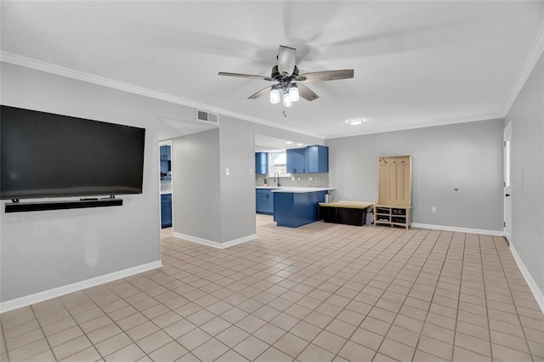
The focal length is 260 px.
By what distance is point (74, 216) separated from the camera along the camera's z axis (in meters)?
2.96

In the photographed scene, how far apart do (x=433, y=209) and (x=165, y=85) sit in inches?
239

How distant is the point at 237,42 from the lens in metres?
2.34

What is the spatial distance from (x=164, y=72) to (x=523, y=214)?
4.70 meters

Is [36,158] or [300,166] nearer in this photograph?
[36,158]

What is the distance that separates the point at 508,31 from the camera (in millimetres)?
2186

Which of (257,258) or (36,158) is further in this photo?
(257,258)

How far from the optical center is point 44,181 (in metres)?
2.67

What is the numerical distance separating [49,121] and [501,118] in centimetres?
743

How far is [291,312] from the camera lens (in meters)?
2.45

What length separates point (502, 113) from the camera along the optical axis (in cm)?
503

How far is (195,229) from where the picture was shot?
5055 mm

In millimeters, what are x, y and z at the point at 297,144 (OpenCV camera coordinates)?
(683, -1007, 7020)

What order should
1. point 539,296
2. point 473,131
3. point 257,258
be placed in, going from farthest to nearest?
point 473,131, point 257,258, point 539,296

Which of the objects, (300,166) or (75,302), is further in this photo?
(300,166)

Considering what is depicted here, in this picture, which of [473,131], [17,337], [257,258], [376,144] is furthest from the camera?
[376,144]

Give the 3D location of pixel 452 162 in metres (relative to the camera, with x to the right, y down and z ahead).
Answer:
(4.01, -0.41, 5.73)

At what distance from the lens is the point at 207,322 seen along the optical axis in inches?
90.4

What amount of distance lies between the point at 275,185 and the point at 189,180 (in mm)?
4244

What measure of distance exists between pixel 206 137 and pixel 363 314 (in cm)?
375

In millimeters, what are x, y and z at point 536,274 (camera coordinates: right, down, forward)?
(2710, 961, 2639)

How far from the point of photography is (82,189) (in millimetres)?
2934

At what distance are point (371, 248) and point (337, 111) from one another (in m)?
2.53
